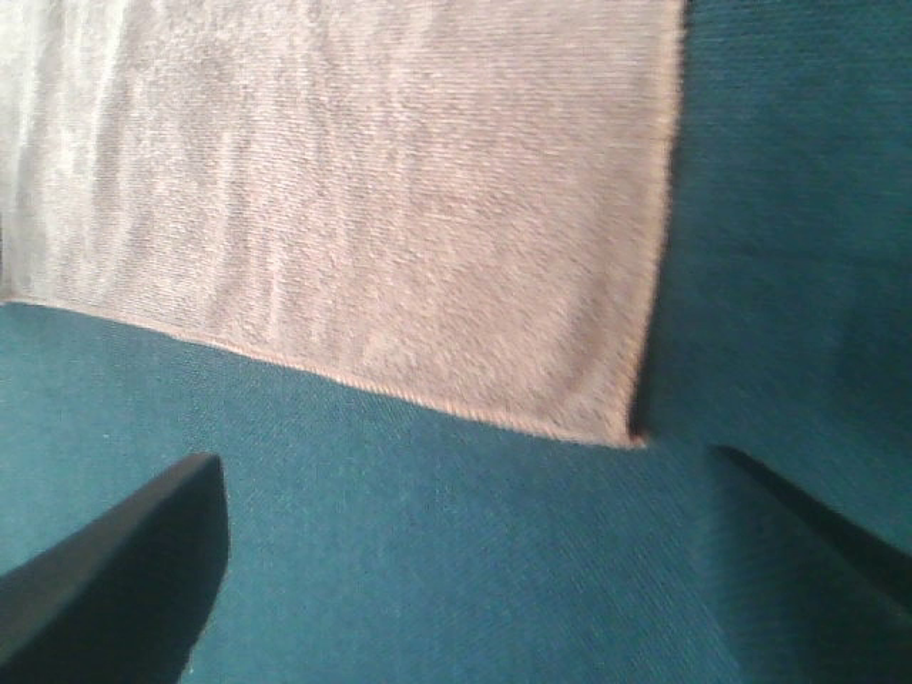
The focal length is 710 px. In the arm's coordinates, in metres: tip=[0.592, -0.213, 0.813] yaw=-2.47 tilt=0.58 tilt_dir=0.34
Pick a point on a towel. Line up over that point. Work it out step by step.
Towel: at (356, 185)
Where the gripper would land: (598, 398)
Offset right in the image ≈ -0.078 m
Offset up in the image ≈ 0.052 m
Image right, in the arm's axes = (cos(yaw), sin(yaw)) = (cos(-2.47), sin(-2.47)) = (-0.783, -0.622)
Image up, in the arm's axes = (-sin(yaw), cos(yaw)) = (0.622, -0.783)
Move = offset right · image right + offset up · image up = -0.078 · (-0.783, -0.622) + 0.052 · (0.622, -0.783) = (0.093, 0.008) m
Target = tip + move = (0.592, -0.213) + (0.093, 0.008) = (0.685, -0.205) m
Distance to move = √(0.093² + 0.008²) = 0.093 m
Lined up to begin with (within 0.02 m)? 0.093 ≥ 0.02, so no
